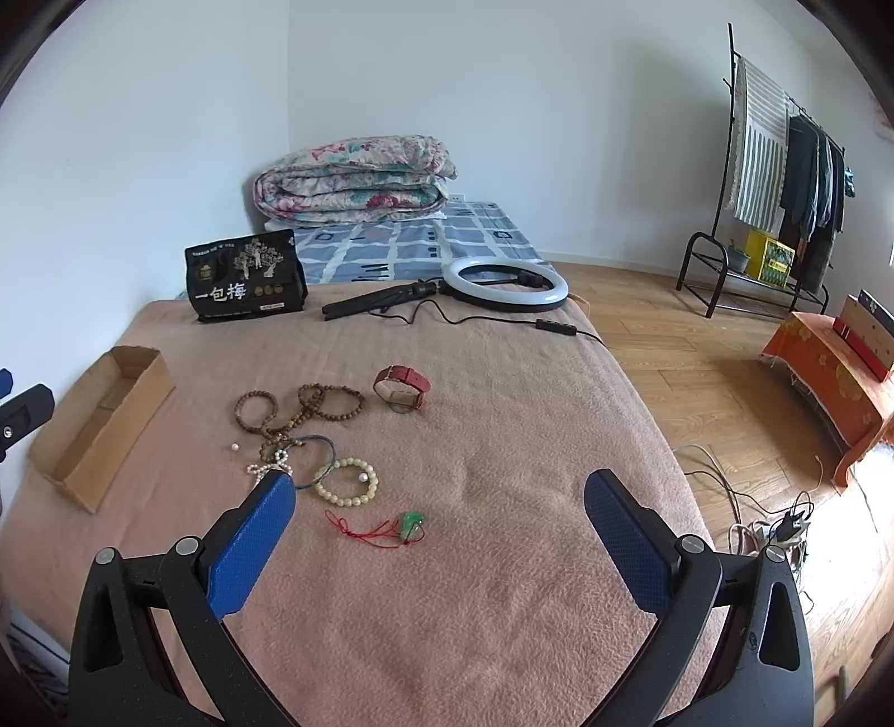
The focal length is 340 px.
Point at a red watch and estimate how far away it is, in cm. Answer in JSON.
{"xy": [405, 395], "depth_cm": 40.5}
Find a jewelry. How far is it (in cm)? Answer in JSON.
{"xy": [370, 480], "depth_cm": 31.2}
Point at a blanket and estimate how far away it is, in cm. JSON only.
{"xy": [374, 178], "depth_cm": 105.7}
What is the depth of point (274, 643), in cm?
18.1
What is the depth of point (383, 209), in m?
1.134
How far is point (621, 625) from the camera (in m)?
0.193
